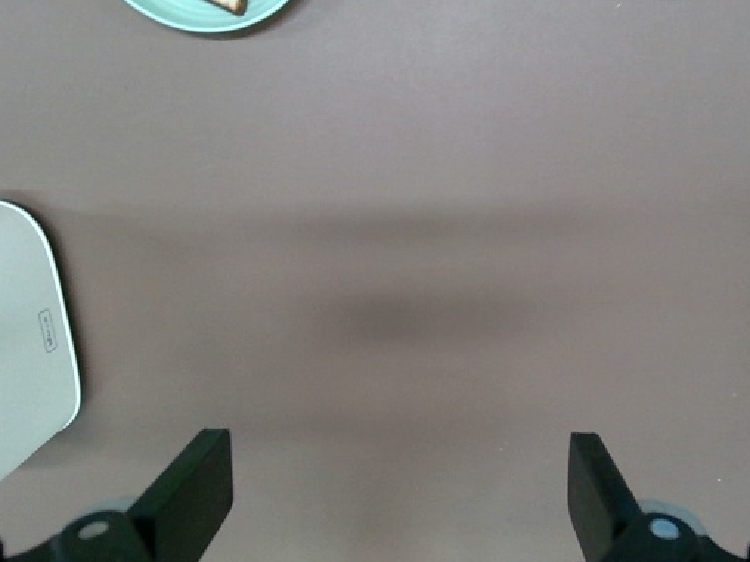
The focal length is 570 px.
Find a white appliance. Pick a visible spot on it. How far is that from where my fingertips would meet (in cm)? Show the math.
Where the fingertips would meet: at (402, 445), depth ≈ 16.4 cm
White appliance: at (18, 359), depth ≈ 45.9 cm
Forward = object depth - fingertip depth = 45.9 - 16.4 = 29.5 cm
Right of the fingertips ≈ -33.0 cm
Down from the fingertips ≈ 4.3 cm
Distance = sqrt(forward^2 + right^2 + down^2) = sqrt(29.5^2 + (-33.0)^2 + 4.3^2) = 44.5 cm
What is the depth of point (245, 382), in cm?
55.5
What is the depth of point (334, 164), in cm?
50.9
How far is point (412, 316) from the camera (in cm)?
54.2
